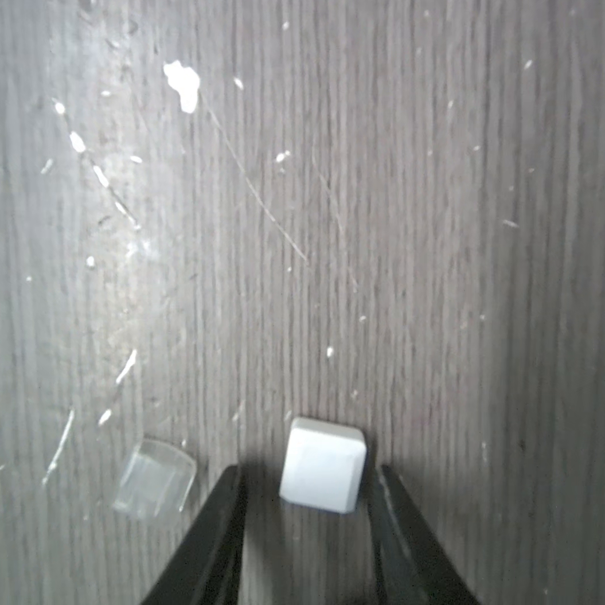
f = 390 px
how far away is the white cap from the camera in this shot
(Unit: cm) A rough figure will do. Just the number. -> 9
